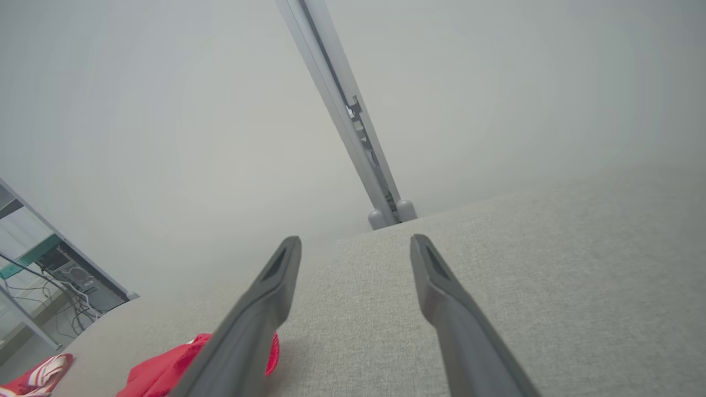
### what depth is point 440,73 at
19.7 inches

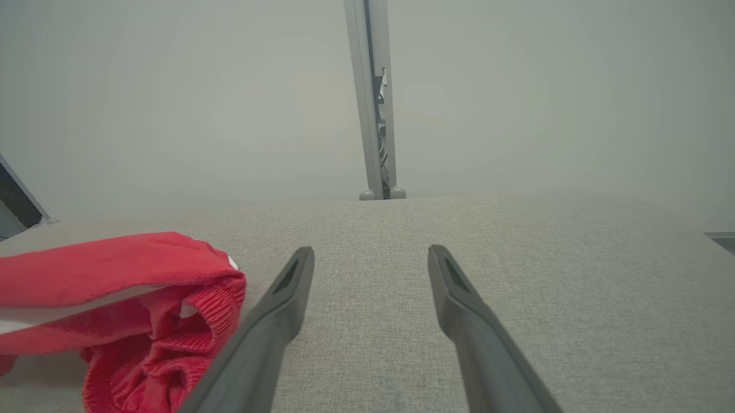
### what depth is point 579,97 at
21.4 inches

